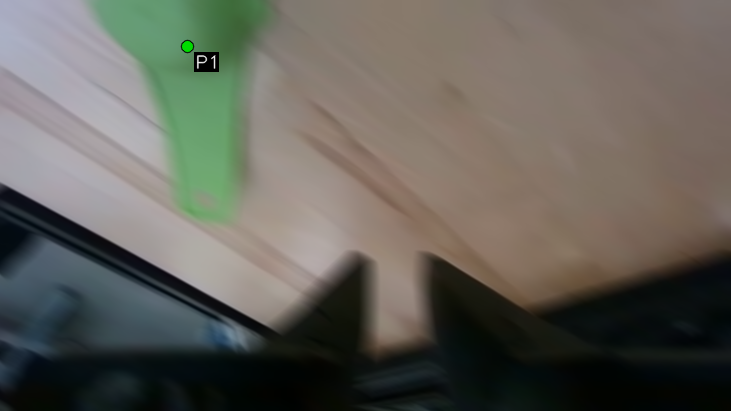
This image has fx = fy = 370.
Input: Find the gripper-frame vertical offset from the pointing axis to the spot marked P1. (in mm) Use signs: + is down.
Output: -62
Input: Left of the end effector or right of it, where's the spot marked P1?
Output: left
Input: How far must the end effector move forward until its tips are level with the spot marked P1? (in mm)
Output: 35
